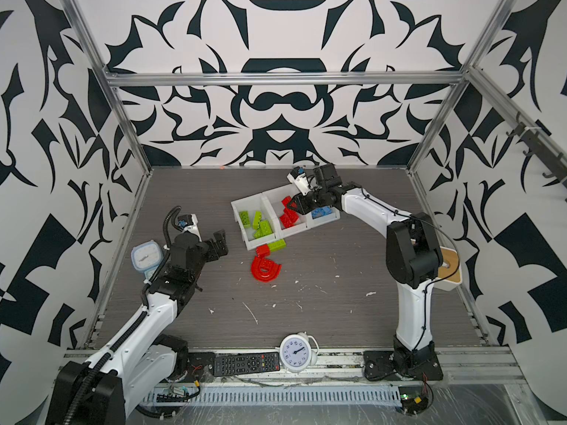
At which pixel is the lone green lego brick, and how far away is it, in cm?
(244, 215), 104.4 cm
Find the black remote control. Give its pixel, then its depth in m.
(224, 364), 0.742 m
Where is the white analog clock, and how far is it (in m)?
(298, 351), 0.756 m
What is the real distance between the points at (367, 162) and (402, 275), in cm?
81.5
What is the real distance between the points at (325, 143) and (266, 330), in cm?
77.0
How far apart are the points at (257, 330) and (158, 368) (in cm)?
30.7
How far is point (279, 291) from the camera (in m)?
0.90
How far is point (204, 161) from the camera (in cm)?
126.2
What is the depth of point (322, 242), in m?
1.00
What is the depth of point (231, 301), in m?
0.88
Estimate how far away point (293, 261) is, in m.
0.96
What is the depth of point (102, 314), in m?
0.86
